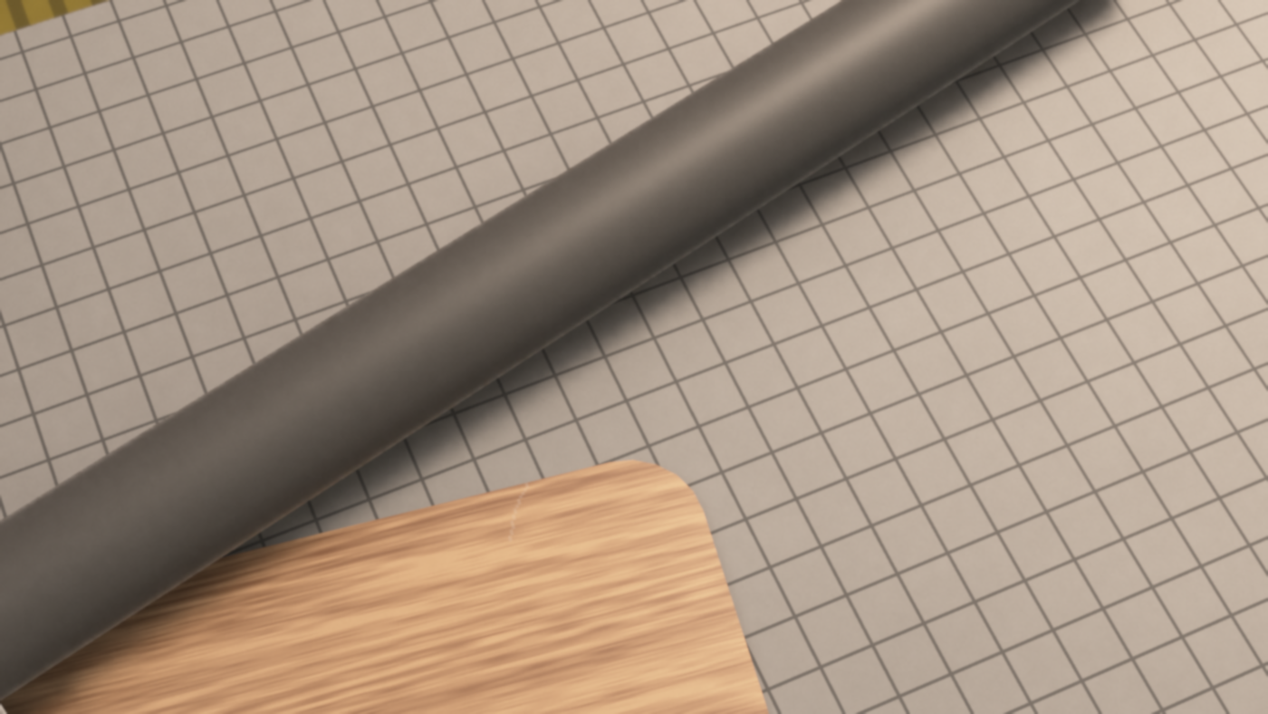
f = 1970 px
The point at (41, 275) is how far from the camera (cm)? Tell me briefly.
Depth: 36.9 cm.

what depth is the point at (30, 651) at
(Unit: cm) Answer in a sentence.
It's 31.5 cm away.

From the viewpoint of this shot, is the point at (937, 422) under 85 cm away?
Yes.

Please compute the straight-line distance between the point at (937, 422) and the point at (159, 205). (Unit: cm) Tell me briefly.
approx 15.3 cm

